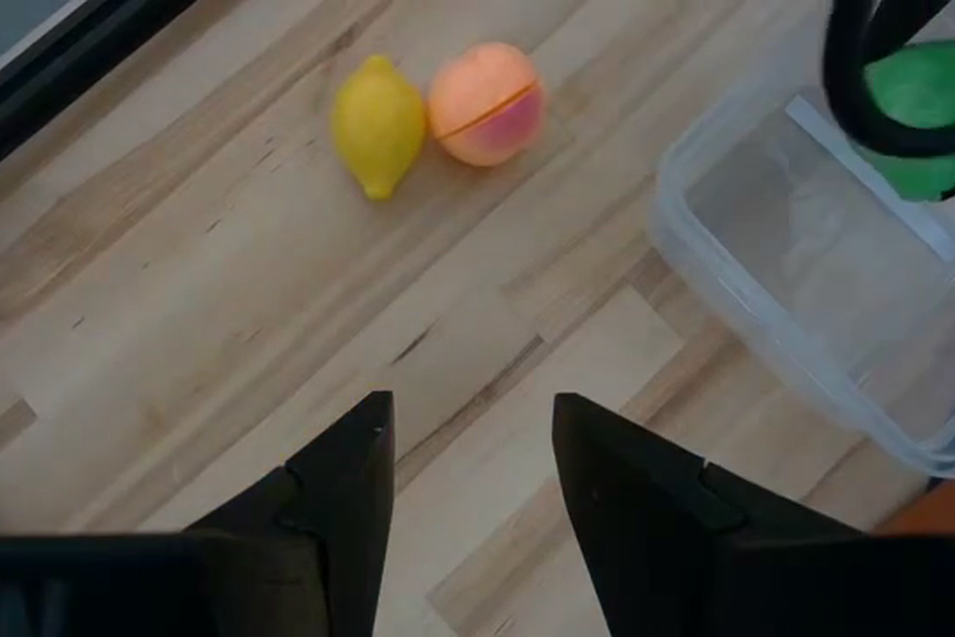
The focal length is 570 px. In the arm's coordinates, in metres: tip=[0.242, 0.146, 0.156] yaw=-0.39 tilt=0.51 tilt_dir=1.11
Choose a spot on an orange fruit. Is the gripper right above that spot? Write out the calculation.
Orange fruit: pixel (488, 101)
Spot straight below the gripper: (434, 418)
Error right in the image ≈ 0.021 m
Error up in the image ≈ 0.133 m
Image right, in the arm's axes = (cos(yaw), sin(yaw)) = (cos(-0.39), sin(-0.39)) = (0.925, -0.380)
Image up, in the arm's axes = (-sin(yaw), cos(yaw)) = (0.380, 0.925)
Move = error right × image right + error up × image up = 0.021 × (0.925, -0.380) + 0.133 × (0.380, 0.925) = (0.070, 0.115) m
New position = tip + move = (0.242, 0.146) + (0.070, 0.115) = (0.312, 0.261) m
Length of the move = √(0.070² + 0.115²) = 0.135 m
Lined up (within 0.02 m)? 0.135 ≥ 0.02, so no
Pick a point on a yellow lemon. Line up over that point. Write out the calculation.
Yellow lemon: pixel (377, 124)
Spot straight below the gripper: (434, 418)
Error right in the image ≈ -0.027 m
Error up in the image ≈ 0.125 m
Image right, in the arm's axes = (cos(yaw), sin(yaw)) = (cos(-0.39), sin(-0.39)) = (0.925, -0.380)
Image up, in the arm's axes = (-sin(yaw), cos(yaw)) = (0.380, 0.925)
Move = error right × image right + error up × image up = -0.027 × (0.925, -0.380) + 0.125 × (0.380, 0.925) = (0.023, 0.126) m
New position = tip + move = (0.242, 0.146) + (0.023, 0.126) = (0.265, 0.272) m
Length of the move = √(0.023² + 0.126²) = 0.128 m
Already lined up (within 0.02 m)? 0.128 ≥ 0.02, so no
